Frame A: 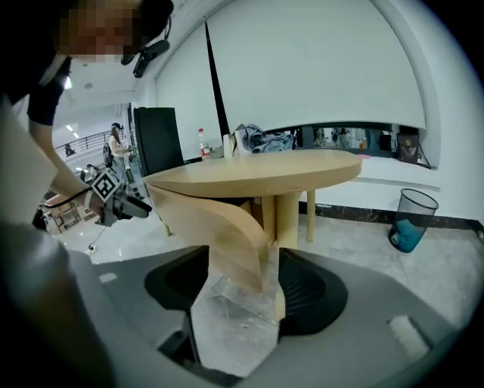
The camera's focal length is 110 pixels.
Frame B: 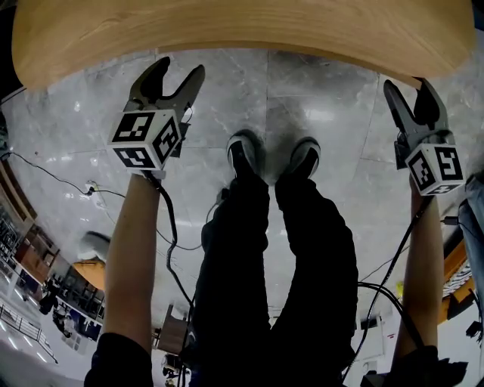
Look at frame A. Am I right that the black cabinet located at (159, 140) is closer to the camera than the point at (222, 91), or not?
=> Yes
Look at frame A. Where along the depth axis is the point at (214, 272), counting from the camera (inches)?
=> Approximately 17.2 inches
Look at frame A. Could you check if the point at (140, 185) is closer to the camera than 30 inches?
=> No
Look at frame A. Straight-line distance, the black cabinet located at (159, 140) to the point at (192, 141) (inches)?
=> Approximately 26.7 inches
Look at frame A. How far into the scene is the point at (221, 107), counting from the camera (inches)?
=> Approximately 42.0 inches
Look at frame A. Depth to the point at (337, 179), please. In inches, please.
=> Approximately 3.1 inches
